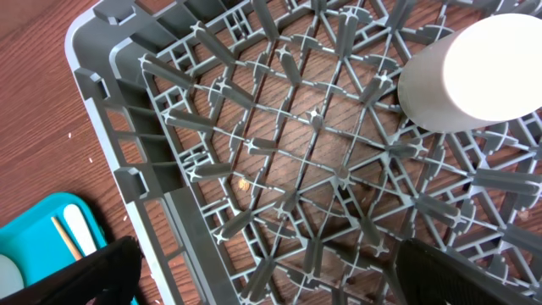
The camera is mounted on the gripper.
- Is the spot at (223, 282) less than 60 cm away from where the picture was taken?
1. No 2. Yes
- 2. Yes
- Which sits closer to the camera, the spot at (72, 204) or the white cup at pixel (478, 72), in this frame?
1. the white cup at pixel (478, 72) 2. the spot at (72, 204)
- 1. the white cup at pixel (478, 72)
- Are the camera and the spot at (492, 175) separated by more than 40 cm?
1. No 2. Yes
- 1. No
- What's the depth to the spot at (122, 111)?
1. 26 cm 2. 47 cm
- 1. 26 cm
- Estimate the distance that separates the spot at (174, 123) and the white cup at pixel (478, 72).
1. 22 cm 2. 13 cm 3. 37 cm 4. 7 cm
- 1. 22 cm
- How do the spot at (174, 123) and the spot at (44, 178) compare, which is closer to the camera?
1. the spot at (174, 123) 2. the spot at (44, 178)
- 1. the spot at (174, 123)
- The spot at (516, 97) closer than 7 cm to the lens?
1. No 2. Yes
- 1. No
